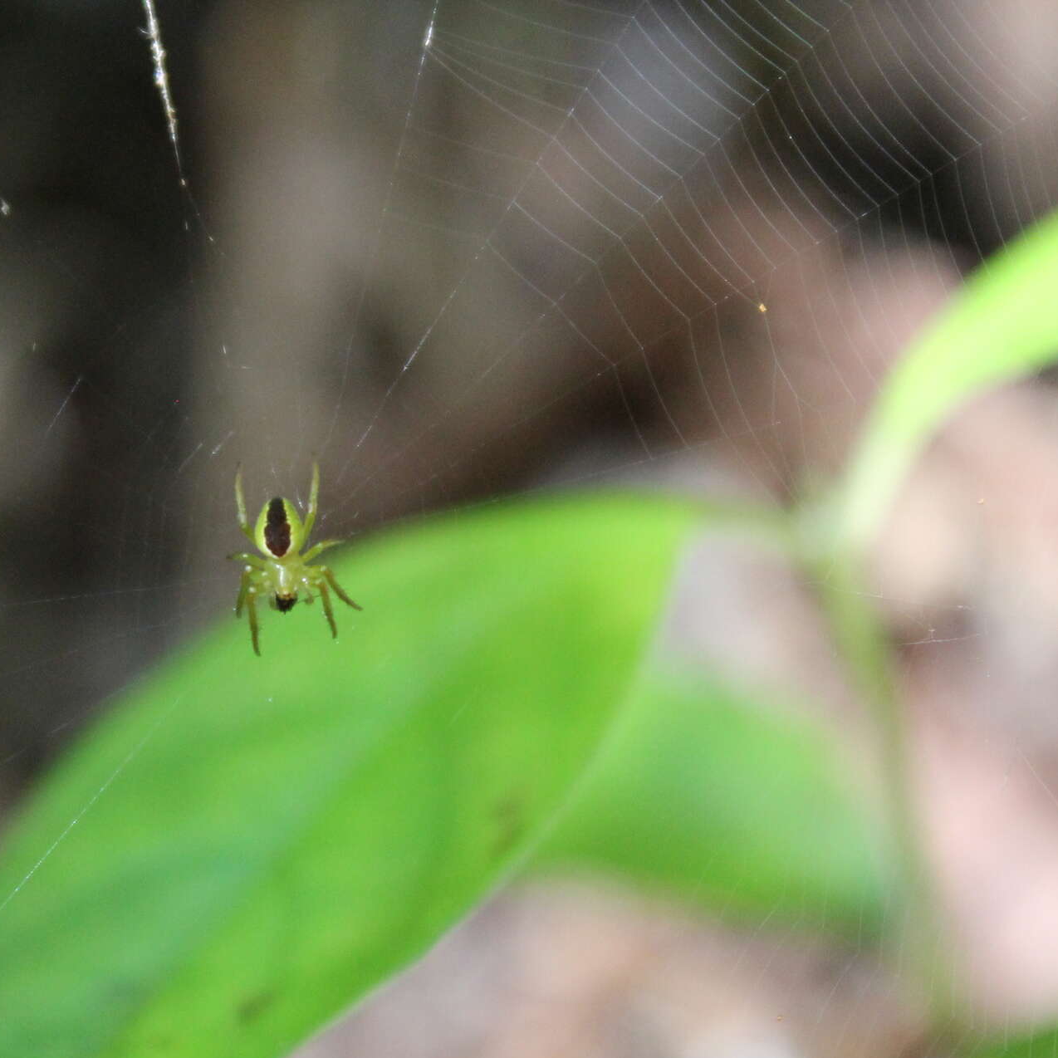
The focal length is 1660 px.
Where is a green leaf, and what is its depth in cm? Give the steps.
Position in the image: (727, 813)
Endpoints: (597, 761), (889, 874)
Apparent span = sqrt((889 - 597)^2 + (874 - 761)^2) = 313 px
Real span ≈ 2.4 cm
Distance = focal length * real span / apparent span = 1660 * 2.4 / 313 = 12.7 cm
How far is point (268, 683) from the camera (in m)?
0.12
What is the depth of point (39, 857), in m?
0.11
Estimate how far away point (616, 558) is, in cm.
11.8
